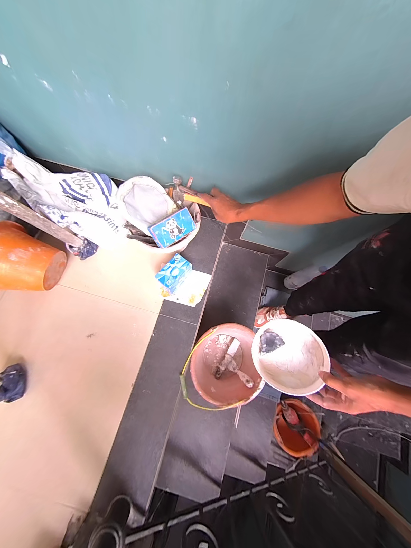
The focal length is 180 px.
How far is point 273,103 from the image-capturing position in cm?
38.8

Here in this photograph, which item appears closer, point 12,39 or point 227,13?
point 227,13

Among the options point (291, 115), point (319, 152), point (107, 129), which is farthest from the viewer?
point (107, 129)

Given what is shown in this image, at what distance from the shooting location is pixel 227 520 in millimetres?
607

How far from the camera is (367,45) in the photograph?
289 mm

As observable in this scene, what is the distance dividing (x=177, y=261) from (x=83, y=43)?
1.820 feet

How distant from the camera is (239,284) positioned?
0.97m

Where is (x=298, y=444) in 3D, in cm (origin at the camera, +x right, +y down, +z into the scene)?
(52.1, 95.9, 99.4)

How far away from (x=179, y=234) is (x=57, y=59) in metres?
0.49

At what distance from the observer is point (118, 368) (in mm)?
639

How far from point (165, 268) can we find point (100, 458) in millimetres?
641

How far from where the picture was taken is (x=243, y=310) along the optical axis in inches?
36.10

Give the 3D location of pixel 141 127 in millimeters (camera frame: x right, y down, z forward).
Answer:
(-184, -424, 512)

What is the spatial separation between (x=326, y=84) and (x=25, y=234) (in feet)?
3.06

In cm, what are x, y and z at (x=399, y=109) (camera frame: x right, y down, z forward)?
(37.7, -32.0, 34.5)

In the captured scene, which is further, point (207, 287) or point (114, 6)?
point (207, 287)

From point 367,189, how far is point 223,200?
0.35 m

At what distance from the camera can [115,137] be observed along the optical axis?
1.861 feet

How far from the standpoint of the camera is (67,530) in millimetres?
521

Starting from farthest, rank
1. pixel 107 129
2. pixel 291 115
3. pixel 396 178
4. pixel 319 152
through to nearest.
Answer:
1. pixel 107 129
2. pixel 319 152
3. pixel 291 115
4. pixel 396 178

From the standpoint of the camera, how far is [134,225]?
1.919 feet

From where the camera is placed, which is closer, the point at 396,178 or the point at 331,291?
the point at 396,178

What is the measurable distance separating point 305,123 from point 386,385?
589 mm
